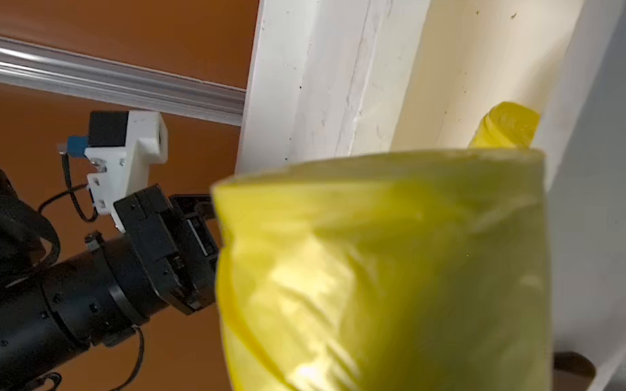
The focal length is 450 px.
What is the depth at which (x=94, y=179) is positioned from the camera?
1.235ft

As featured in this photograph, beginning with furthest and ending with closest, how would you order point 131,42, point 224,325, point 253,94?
point 131,42 → point 253,94 → point 224,325

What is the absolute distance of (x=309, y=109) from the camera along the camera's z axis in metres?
0.352

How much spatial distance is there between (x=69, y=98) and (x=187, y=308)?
0.544 metres

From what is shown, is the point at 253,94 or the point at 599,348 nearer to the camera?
the point at 599,348

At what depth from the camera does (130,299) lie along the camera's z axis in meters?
0.329

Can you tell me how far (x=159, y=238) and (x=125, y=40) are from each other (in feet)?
1.569

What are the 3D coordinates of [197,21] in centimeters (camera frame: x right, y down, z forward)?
(-14.1, -21.3, 67.0)

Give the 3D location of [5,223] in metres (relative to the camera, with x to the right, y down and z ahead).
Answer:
(-0.185, 0.018, 0.340)

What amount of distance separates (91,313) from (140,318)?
2.7 cm

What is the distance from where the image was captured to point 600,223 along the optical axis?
0.124 metres

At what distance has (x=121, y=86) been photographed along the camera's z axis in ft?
2.577

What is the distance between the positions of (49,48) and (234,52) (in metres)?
0.252

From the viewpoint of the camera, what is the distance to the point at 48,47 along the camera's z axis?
751mm

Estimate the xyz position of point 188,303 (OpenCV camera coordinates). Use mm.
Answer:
(-80, 71, 343)

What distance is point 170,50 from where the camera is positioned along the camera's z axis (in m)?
0.728

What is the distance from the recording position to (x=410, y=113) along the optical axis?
237 millimetres

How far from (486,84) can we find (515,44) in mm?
25

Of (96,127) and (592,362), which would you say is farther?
(96,127)

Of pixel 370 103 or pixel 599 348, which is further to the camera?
pixel 370 103

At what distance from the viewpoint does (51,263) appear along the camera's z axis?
35.2 cm

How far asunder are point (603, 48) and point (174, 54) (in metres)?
0.697

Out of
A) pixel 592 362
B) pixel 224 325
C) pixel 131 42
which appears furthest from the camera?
pixel 131 42
